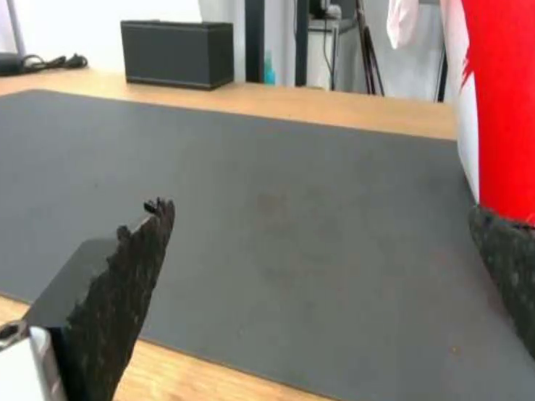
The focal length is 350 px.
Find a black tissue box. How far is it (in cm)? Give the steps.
Position in the image: (171, 54)
Endpoints: (124, 52), (232, 56)
Size in pixels = √((232 − 124)² + (56 − 52)²) = 108 px
True size ≈ 22.9 cm
Depth = focal length × true size / size in pixels = 350 × 22.9 / 108 = 74.2 cm
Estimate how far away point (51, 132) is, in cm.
50.4
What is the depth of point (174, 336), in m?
0.223
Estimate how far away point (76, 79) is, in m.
0.800
